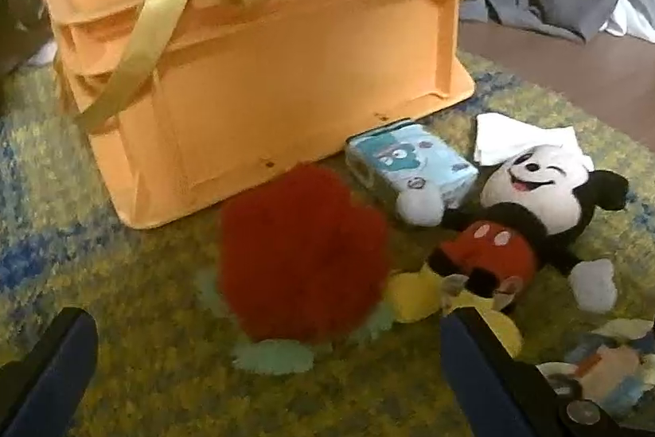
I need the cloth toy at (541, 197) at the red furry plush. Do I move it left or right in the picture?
left
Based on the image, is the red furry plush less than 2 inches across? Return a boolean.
false
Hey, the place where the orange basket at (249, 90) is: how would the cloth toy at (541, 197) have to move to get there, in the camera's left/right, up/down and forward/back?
5.8 inches left; 2.4 inches up; 2.6 inches forward
